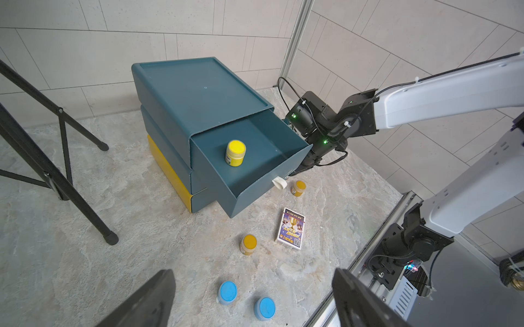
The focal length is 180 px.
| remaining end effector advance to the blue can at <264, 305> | 13 centimeters |
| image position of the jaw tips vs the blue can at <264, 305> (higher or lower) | Higher |
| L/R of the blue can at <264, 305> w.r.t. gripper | Right |
